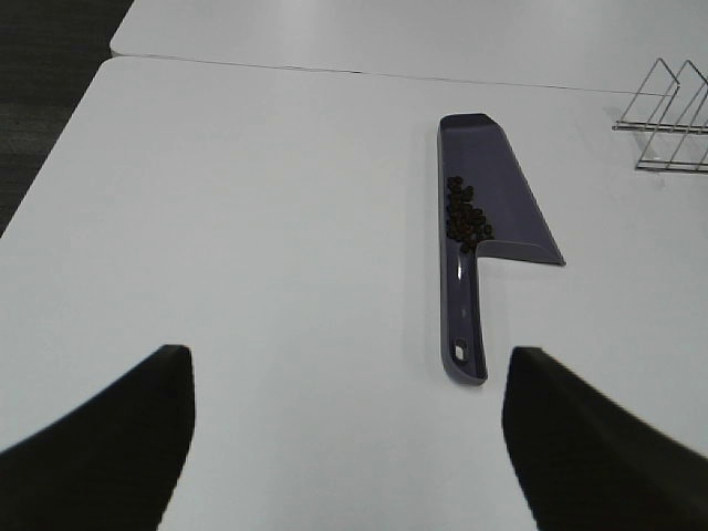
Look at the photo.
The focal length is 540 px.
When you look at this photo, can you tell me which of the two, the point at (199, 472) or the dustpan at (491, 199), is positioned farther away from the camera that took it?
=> The dustpan at (491, 199).
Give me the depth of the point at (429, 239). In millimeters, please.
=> About 492 millimeters.
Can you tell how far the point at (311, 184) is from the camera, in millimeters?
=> About 527 millimeters.
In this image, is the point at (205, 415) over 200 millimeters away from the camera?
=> Yep.
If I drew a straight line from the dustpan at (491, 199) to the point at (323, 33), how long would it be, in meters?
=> About 0.345 meters.
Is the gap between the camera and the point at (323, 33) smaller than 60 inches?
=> Yep.
